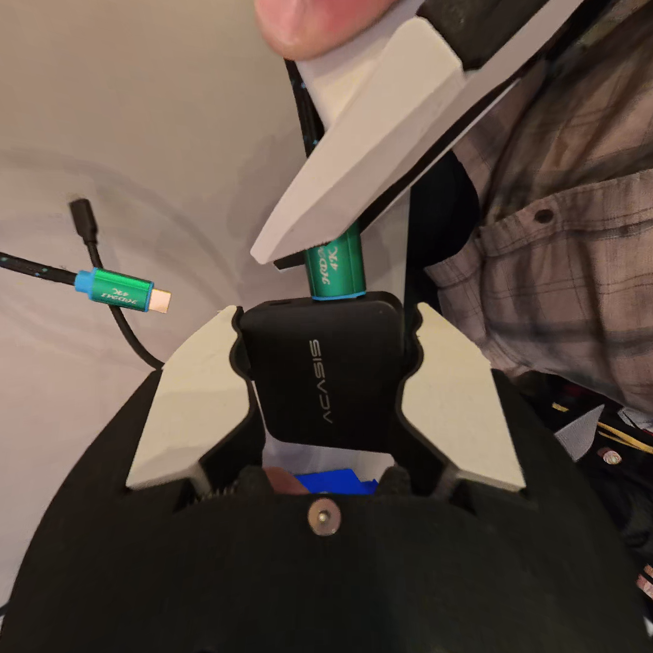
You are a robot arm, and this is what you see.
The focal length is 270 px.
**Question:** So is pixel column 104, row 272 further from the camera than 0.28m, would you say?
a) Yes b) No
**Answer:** b) No

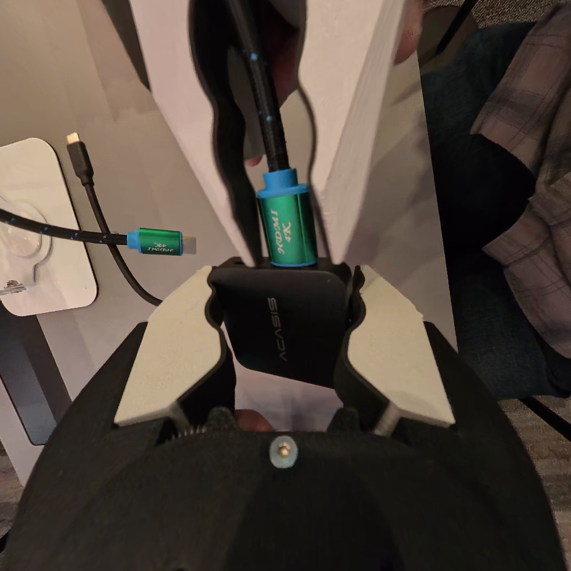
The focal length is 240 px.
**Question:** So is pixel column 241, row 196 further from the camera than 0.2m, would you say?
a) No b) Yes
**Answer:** a) No

